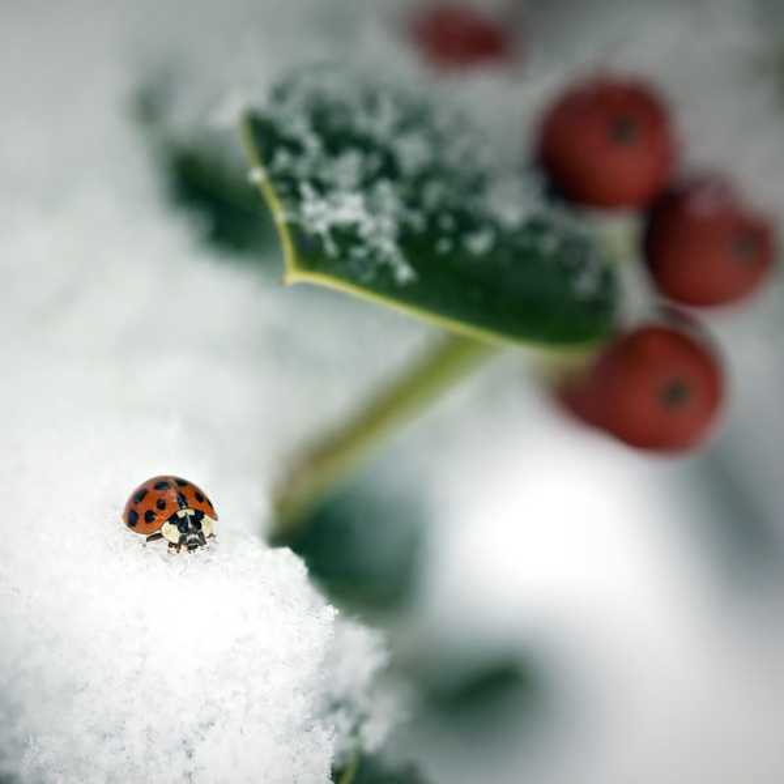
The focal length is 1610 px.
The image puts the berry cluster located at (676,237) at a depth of ten centimetres.
